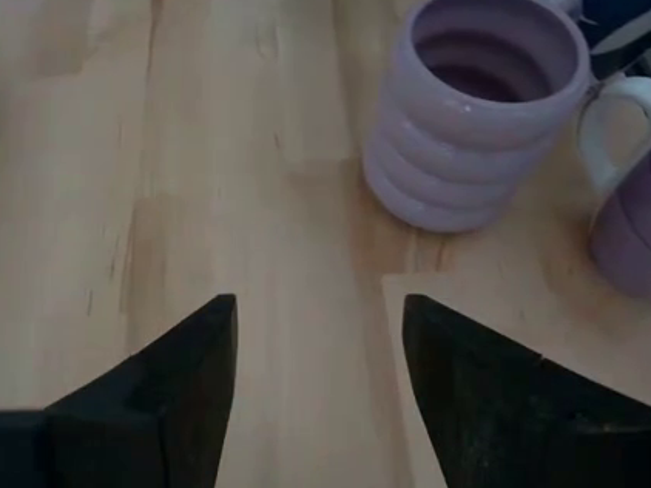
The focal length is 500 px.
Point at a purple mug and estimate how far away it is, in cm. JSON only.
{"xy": [482, 107], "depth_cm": 20.2}
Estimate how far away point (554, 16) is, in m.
0.224
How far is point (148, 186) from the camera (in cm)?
30.8
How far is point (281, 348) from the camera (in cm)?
26.2
